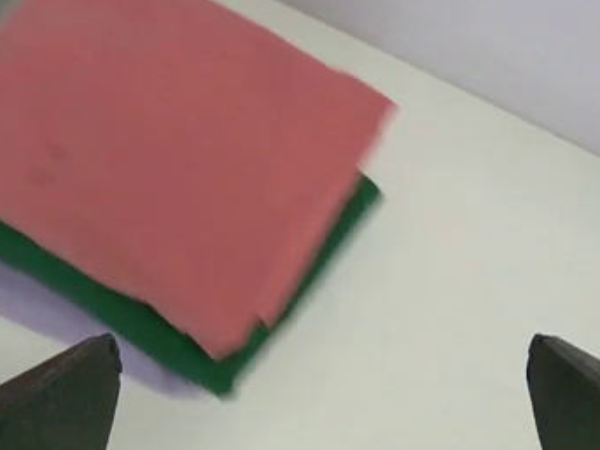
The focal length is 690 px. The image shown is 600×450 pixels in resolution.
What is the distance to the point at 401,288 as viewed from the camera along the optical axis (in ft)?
1.694

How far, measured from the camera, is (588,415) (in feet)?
0.366

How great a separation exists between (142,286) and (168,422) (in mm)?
100

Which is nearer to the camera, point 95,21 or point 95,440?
point 95,440

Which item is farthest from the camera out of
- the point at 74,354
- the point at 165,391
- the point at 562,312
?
the point at 562,312

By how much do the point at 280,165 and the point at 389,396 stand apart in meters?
0.180

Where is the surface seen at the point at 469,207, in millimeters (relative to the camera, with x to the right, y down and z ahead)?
(137, -14, 561)

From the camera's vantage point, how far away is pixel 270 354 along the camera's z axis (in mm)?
471

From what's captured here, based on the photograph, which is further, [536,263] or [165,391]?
[536,263]

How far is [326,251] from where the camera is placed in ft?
1.606

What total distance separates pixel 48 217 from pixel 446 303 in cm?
29.1

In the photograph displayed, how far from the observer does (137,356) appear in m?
0.448

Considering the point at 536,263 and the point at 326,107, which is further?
the point at 536,263

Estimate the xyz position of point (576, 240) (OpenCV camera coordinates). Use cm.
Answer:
(23.2, 1.3, 57.3)

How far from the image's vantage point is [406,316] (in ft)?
1.669

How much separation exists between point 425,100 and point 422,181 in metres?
0.081

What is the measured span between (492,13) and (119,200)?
340 millimetres

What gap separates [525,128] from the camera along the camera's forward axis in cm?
61.1

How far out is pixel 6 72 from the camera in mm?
451

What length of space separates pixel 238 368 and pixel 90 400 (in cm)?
29.1

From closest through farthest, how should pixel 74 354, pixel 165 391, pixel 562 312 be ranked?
pixel 74 354, pixel 165 391, pixel 562 312

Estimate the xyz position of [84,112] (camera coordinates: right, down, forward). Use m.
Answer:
(-0.139, -0.071, 0.447)

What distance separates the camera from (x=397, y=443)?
0.470 metres
